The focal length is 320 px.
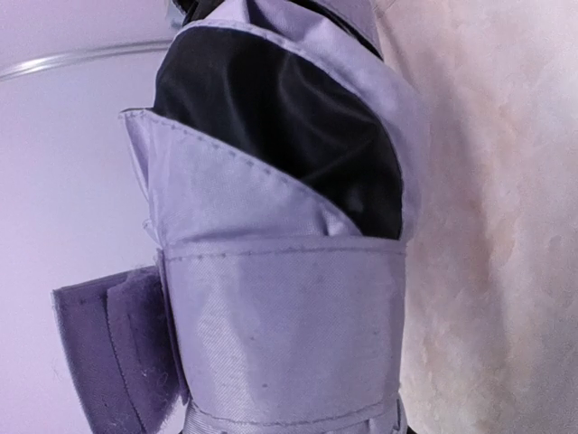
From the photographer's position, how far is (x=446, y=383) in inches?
7.42

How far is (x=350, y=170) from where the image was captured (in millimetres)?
75

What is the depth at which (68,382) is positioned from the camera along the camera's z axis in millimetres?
512

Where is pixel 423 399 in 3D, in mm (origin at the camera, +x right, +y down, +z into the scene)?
(106, 144, 211)

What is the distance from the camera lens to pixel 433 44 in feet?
0.500

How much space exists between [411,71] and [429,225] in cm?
9.7

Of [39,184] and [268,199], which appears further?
[39,184]

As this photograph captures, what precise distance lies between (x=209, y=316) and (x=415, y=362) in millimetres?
207

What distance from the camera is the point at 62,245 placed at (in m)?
0.574

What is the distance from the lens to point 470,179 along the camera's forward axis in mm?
154

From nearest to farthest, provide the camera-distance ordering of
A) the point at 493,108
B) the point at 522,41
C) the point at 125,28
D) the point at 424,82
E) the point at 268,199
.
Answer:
the point at 268,199, the point at 522,41, the point at 493,108, the point at 424,82, the point at 125,28

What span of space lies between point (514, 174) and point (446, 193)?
0.047 metres

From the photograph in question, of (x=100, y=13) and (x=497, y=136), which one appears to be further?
(x=100, y=13)

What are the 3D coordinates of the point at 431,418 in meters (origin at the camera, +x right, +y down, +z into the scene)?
(0.113, 0.161, 0.204)

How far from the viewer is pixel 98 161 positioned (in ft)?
2.103

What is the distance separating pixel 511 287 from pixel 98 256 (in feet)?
2.322

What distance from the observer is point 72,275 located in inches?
22.51
